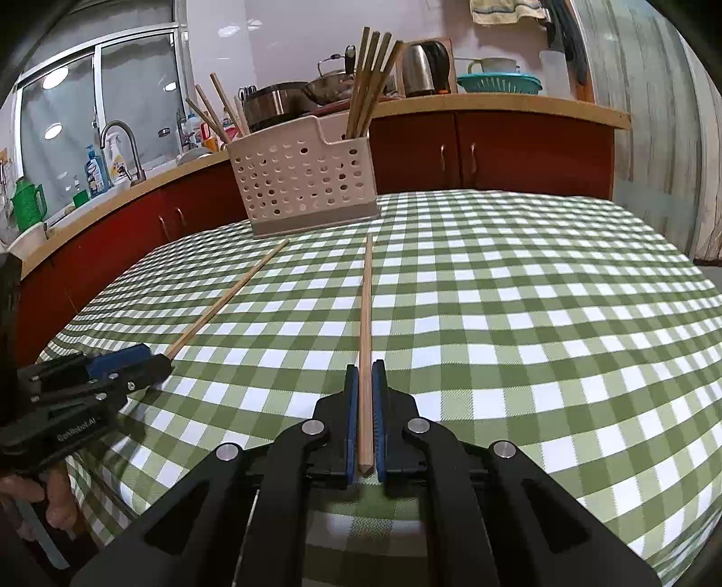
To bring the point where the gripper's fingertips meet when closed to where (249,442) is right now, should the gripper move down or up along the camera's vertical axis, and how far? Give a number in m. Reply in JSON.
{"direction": "down", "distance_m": 0.029}

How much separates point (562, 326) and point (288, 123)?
13.24 inches

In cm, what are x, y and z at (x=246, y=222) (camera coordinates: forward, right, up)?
(48.4, -22.5, 15.8)

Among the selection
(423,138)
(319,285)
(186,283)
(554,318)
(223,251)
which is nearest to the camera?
(554,318)

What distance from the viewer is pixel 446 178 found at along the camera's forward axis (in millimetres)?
601

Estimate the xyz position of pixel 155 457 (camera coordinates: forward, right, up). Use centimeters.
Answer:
(10.2, -11.4, -8.4)

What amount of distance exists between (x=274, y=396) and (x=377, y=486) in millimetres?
72

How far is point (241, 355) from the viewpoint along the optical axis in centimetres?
16.4

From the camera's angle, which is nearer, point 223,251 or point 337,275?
point 337,275

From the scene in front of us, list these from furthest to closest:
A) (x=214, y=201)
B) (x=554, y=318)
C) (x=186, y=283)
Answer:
(x=214, y=201) > (x=186, y=283) > (x=554, y=318)

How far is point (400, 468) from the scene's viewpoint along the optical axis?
66mm

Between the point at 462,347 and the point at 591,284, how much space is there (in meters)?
0.131

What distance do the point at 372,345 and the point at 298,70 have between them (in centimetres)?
165.4

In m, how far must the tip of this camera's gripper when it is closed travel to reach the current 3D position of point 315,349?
0.043

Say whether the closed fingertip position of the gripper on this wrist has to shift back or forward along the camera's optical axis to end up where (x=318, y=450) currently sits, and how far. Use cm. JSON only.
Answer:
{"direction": "back", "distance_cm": 5.5}

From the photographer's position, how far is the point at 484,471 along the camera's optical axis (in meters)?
0.063

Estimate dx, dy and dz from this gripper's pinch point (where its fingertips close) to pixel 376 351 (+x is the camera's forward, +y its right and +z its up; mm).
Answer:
(20, 6, 11)

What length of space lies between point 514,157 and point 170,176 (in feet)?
3.038

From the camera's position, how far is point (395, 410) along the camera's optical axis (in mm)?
91

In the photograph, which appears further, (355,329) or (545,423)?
(355,329)

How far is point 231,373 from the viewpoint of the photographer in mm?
152

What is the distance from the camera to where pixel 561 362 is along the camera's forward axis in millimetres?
115

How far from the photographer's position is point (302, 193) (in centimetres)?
32.4

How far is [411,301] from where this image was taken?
0.604ft

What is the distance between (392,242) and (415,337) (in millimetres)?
143

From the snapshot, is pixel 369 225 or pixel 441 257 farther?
pixel 369 225

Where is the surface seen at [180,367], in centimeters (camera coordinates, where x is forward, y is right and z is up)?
(16.2, -12.9, -4.5)
